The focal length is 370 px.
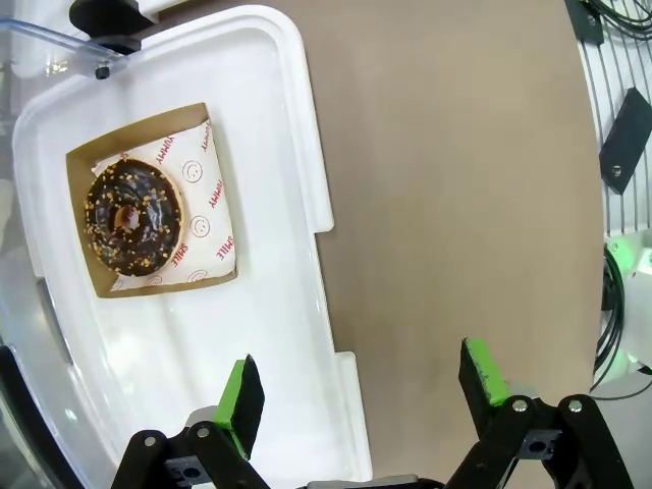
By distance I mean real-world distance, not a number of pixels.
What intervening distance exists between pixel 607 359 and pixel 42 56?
0.799m

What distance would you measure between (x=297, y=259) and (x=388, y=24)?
0.200m

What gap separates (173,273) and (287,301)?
97 mm

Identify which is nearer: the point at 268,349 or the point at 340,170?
the point at 340,170

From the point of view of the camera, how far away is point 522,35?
24.1 centimetres

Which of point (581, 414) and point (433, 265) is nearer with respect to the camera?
point (581, 414)

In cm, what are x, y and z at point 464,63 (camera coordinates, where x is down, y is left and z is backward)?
(-14.7, -11.0, -25.2)

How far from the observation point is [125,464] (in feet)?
0.257

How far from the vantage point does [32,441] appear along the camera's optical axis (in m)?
0.114

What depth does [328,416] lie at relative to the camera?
0.315 metres

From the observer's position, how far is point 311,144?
249 mm

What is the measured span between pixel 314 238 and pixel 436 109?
0.137 metres

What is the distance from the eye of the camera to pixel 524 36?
24.1 cm

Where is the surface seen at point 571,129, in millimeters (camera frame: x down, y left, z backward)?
(-102, -210, -255)

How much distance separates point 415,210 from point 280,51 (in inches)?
6.18

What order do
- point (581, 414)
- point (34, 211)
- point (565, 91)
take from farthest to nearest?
point (34, 211)
point (565, 91)
point (581, 414)

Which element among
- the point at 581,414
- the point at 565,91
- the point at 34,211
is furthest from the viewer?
the point at 34,211

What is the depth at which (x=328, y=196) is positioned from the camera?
259 millimetres

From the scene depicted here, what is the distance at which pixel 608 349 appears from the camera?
1.295ft

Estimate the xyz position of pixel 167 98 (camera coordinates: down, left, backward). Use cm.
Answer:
(-12.2, 12.7, -26.3)

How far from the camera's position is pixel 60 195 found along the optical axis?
11.50 inches

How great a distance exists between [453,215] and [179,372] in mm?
284
